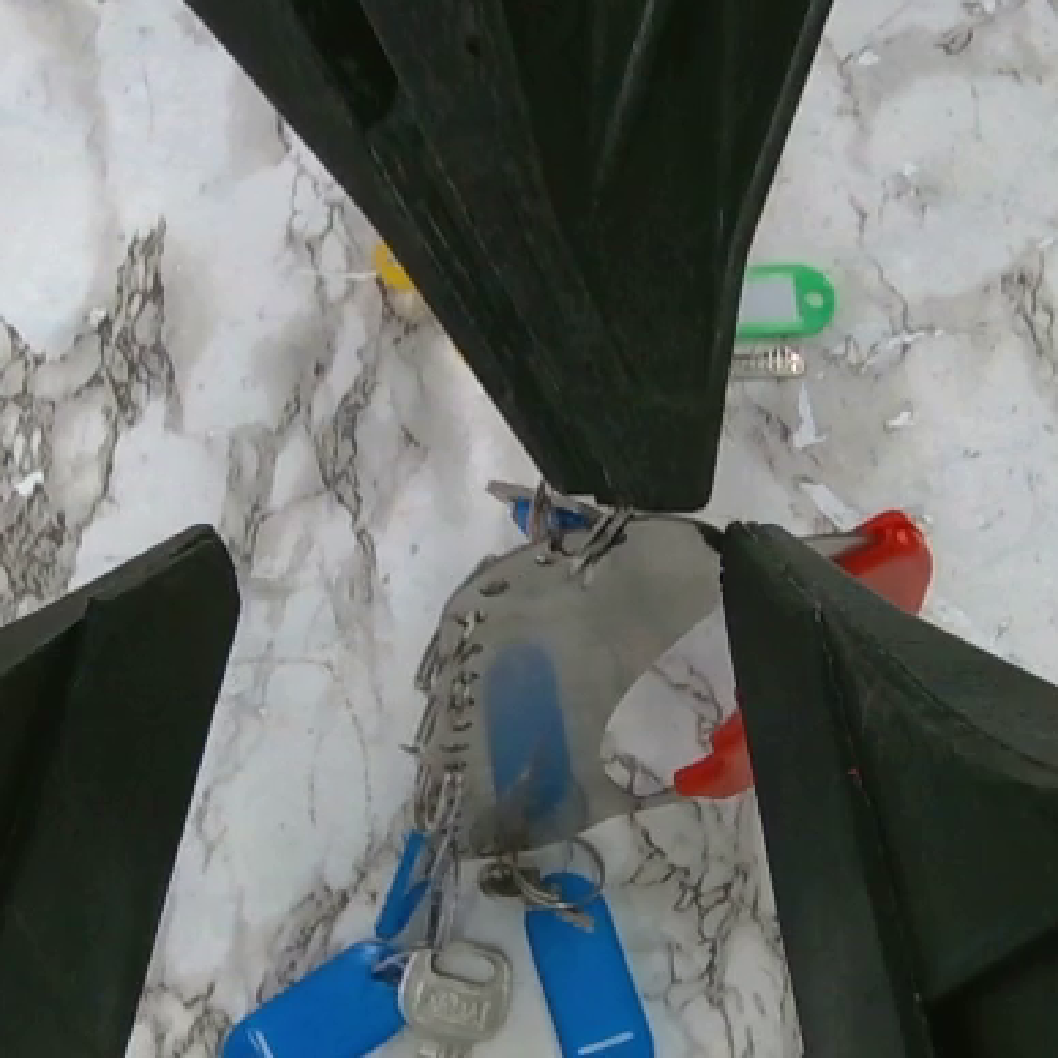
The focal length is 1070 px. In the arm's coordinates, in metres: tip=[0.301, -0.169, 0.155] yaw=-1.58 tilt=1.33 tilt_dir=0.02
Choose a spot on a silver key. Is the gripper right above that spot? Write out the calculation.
Silver key: at (454, 996)
Spot straight below the gripper: (495, 589)
Error right in the image: about -0.025 m
Error up in the image: about -0.061 m
Image right, in the arm's axes = (cos(yaw), sin(yaw)) = (cos(-1.58), sin(-1.58)) = (-0.009, -1.000)
Image up, in the arm's axes = (-sin(yaw), cos(yaw)) = (1.000, -0.009)
Move = error right * image right + error up * image up = -0.025 * (-0.009, -1.000) + (-0.061) * (1.000, -0.009) = (-0.061, 0.026) m
Goal = tip + move = (0.301, -0.169) + (-0.061, 0.026) = (0.240, -0.143) m
Length of the move = sqrt((-0.061)^2 + 0.026^2) = 0.066 m
Lined up (within 0.02 m)? 0.066 >= 0.02, so no
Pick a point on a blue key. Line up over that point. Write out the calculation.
Blue key: at (582, 963)
Spot straight below the gripper: (495, 589)
Error right in the image: about 0.005 m
Error up in the image: about -0.055 m
Image right, in the arm's axes = (cos(yaw), sin(yaw)) = (cos(-1.58), sin(-1.58)) = (-0.009, -1.000)
Image up, in the arm's axes = (-sin(yaw), cos(yaw)) = (1.000, -0.009)
Move = error right * image right + error up * image up = 0.005 * (-0.009, -1.000) + (-0.055) * (1.000, -0.009) = (-0.055, -0.005) m
Goal = tip + move = (0.301, -0.169) + (-0.055, -0.005) = (0.246, -0.174) m
Length of the move = sqrt((-0.055)^2 + (-0.005)^2) = 0.055 m
Lined up before the move (within 0.02 m)? 0.055 >= 0.02, so no
